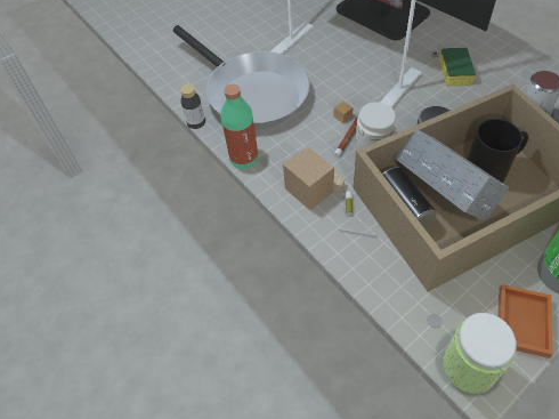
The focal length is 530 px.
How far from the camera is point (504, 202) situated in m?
1.038

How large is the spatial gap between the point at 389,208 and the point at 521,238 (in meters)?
0.259

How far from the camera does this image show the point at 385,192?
3.084 ft

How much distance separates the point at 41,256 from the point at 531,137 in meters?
1.728

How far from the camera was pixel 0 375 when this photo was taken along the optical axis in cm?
179.7

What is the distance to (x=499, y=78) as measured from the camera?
123.9cm

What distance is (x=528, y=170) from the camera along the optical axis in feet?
3.535

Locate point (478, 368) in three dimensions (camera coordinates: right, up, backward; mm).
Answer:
(284, -225, -764)

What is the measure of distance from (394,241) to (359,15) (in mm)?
705

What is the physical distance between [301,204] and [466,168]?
0.331 metres

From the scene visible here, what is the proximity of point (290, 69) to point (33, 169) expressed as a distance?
1467 millimetres

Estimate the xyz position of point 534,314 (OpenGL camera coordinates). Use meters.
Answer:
(0.439, -0.180, -0.909)

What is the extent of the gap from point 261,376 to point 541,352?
1.037 m

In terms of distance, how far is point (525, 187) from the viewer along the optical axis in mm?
1054

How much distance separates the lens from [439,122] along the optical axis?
102.0 cm

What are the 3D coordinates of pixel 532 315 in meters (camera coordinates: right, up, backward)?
(0.435, -0.181, -0.908)

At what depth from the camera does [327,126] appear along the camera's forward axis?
1.185 metres

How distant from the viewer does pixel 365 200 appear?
104.6 centimetres
